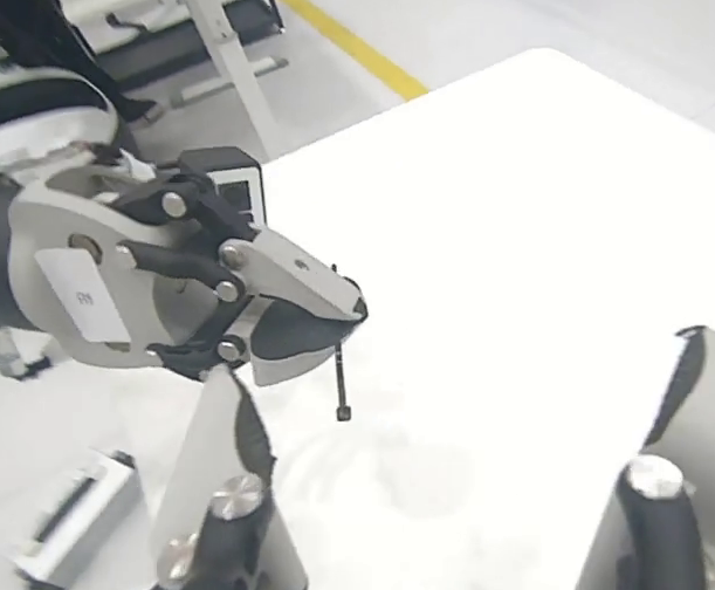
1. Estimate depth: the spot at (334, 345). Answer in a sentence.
The spot at (334, 345) lies at roughly 213 mm from the camera.
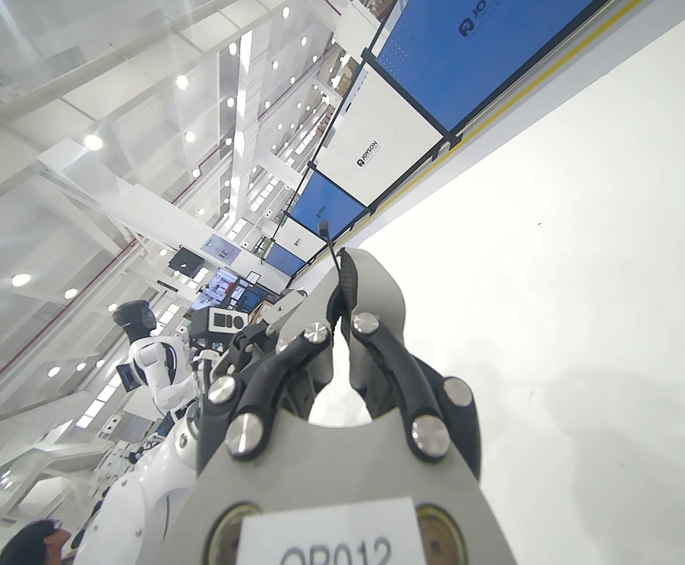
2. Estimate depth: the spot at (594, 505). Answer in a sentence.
The spot at (594, 505) lies at roughly 130 mm from the camera.
